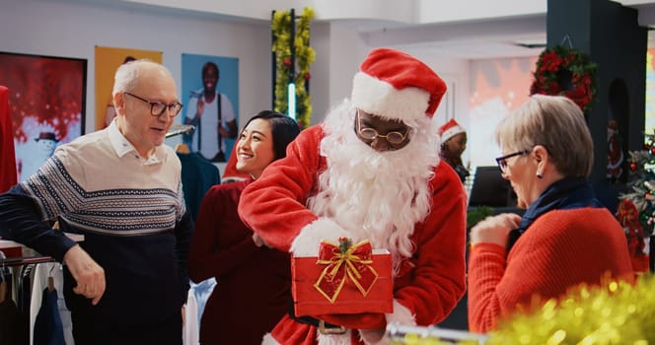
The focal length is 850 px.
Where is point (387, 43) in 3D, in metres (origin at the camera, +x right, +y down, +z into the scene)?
(0.81, -1.74, 11.50)

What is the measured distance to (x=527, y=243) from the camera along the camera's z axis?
191cm

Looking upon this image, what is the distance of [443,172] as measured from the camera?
2.40 metres

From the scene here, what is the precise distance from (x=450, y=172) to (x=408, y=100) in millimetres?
246

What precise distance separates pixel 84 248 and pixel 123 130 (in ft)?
1.36

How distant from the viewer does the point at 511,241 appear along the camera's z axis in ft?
6.75

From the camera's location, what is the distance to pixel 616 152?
29.2 feet

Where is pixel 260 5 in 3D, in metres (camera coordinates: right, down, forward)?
(-0.75, -1.88, 9.56)

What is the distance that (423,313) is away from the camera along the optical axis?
2.22 m

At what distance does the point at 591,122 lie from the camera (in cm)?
822

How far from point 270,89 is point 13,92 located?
3.45 m

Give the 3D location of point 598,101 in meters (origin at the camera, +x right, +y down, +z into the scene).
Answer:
(2.65, -0.70, 8.34)

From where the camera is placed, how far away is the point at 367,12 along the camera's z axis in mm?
9695

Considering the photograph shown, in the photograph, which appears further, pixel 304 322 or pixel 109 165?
pixel 109 165

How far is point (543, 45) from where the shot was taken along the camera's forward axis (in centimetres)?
1317

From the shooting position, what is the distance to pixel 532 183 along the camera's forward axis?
2.05 meters

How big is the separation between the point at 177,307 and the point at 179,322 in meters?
0.08

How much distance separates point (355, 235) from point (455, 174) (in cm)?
35

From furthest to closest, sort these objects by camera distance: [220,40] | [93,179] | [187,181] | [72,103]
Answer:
[220,40] → [72,103] → [187,181] → [93,179]

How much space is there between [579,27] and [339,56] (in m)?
3.02

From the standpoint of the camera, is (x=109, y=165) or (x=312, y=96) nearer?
(x=109, y=165)

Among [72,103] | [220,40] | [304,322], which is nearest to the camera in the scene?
[304,322]

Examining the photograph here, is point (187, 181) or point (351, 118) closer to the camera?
point (351, 118)
